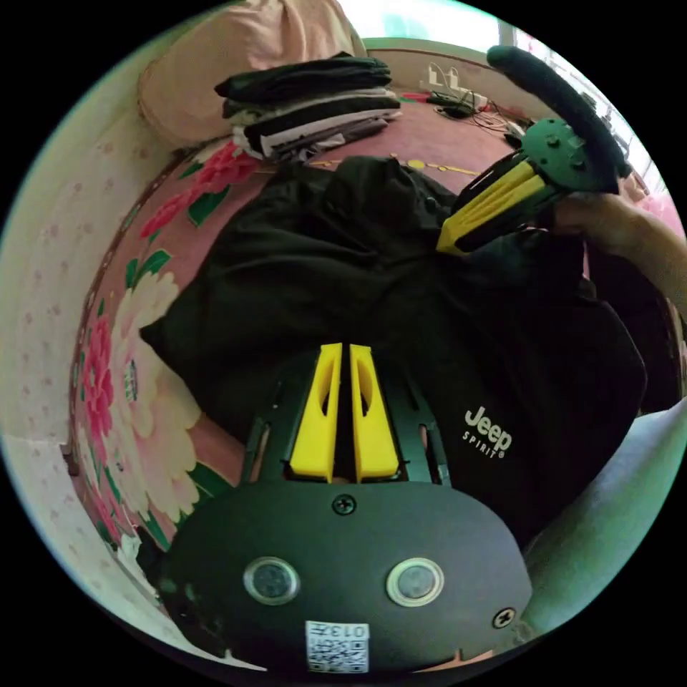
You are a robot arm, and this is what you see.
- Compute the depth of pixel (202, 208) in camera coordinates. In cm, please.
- It's roughly 38.9 centimetres from the lens.
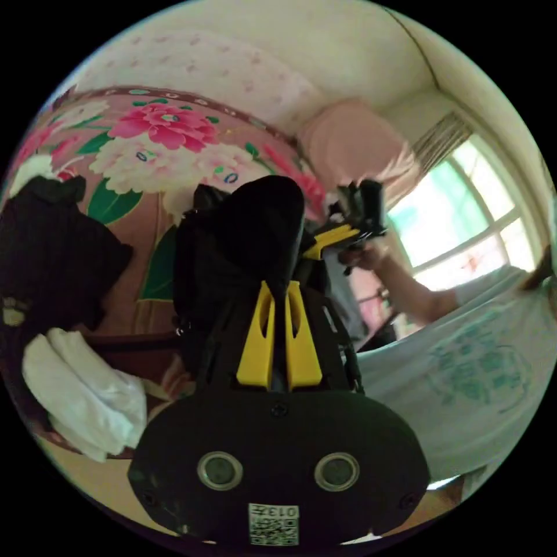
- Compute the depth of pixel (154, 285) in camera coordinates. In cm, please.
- It's roughly 26.8 centimetres from the lens.
